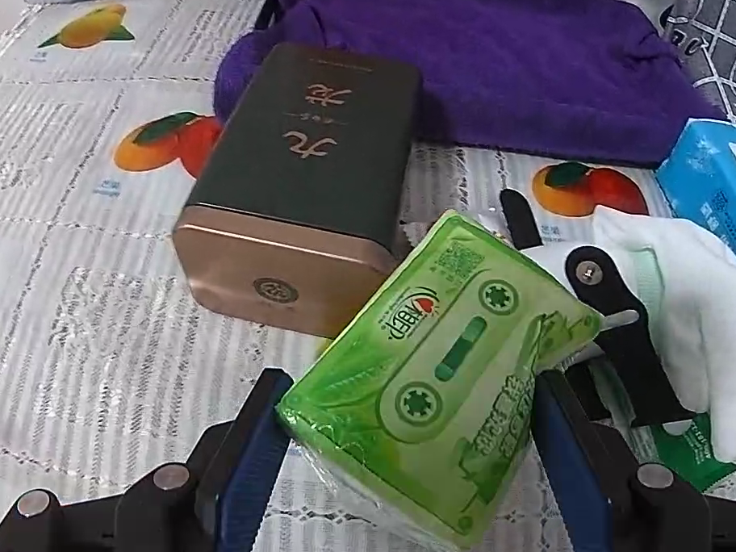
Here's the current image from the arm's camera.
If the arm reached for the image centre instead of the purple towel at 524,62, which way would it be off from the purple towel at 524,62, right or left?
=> left
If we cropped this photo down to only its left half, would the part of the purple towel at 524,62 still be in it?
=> no
